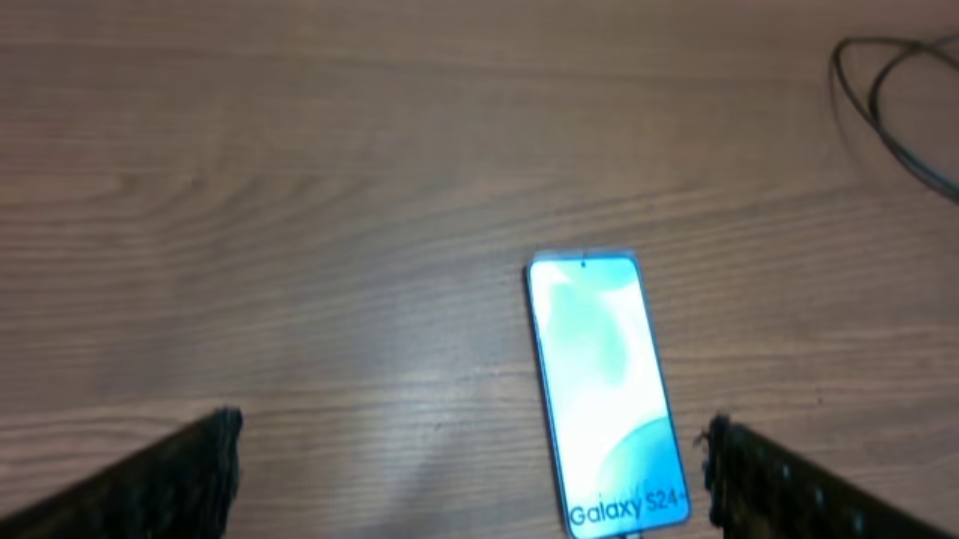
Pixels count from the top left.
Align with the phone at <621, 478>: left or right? right
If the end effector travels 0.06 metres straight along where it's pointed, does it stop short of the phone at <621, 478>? yep
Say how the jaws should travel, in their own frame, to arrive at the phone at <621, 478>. 0.078 metres right, then 0.147 metres down, then 0.118 metres forward
